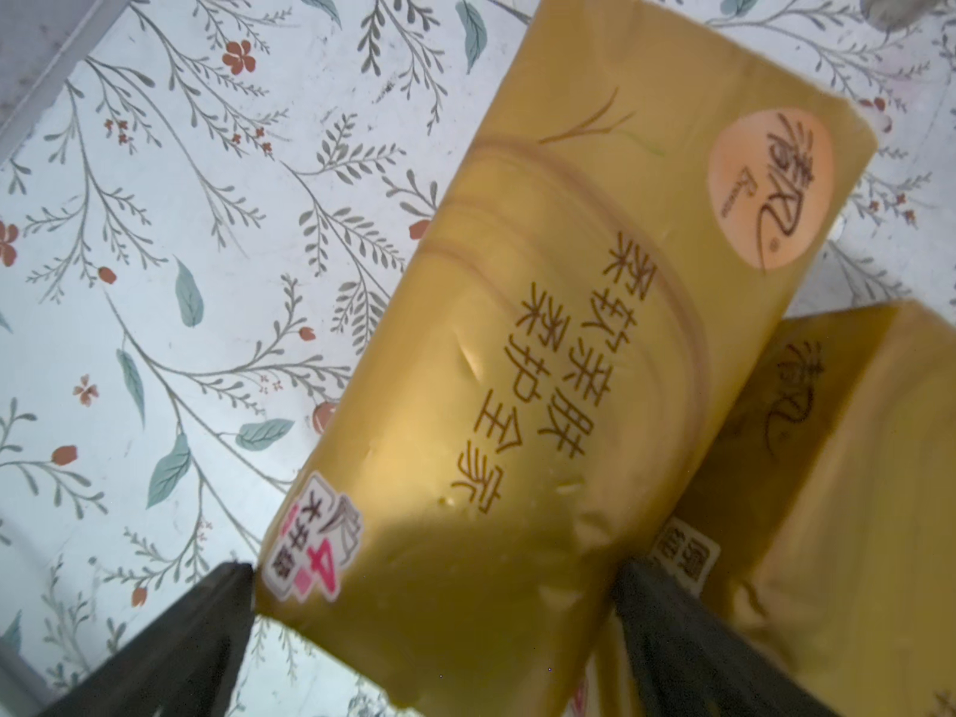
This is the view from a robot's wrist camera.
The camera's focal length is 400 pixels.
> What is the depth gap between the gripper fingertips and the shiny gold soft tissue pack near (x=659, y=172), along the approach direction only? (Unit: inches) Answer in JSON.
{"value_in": 1.1}
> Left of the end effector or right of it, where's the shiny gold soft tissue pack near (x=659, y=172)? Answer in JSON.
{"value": "right"}
